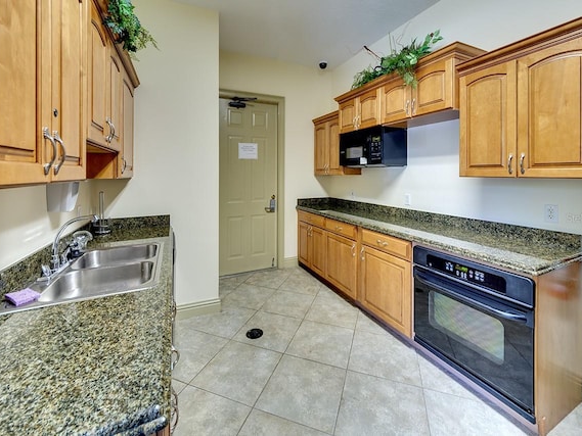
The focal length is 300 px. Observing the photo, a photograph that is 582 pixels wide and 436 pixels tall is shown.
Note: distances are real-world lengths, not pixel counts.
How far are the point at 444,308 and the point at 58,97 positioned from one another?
2313 mm

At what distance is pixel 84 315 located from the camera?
3.57ft

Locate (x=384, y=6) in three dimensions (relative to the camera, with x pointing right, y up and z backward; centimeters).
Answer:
(87, 199, -282)

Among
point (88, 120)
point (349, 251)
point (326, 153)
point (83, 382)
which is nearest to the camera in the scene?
point (83, 382)

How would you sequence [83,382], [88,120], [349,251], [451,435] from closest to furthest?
[83,382] < [88,120] < [451,435] < [349,251]

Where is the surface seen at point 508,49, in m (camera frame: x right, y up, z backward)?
(1.27, 0.98, -1.76)

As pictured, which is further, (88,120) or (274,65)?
(274,65)

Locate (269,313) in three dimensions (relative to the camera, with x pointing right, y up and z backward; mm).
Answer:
(-215, -959, -2984)

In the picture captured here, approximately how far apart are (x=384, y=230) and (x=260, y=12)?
2.41 metres

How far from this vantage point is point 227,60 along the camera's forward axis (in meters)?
3.78

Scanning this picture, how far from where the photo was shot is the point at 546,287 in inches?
61.6

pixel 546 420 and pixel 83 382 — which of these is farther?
pixel 546 420

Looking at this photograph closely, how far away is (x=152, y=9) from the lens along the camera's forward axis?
8.56 ft

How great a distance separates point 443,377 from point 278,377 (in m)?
1.12

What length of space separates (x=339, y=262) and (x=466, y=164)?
1.68m

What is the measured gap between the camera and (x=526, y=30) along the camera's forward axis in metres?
2.09

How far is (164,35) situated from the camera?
2.66 meters

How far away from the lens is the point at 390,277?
2.52 m

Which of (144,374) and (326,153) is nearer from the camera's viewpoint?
(144,374)

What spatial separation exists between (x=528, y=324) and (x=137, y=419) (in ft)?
5.96

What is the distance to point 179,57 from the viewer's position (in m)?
2.72

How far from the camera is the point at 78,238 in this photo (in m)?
1.80

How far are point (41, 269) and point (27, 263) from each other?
0.43 feet
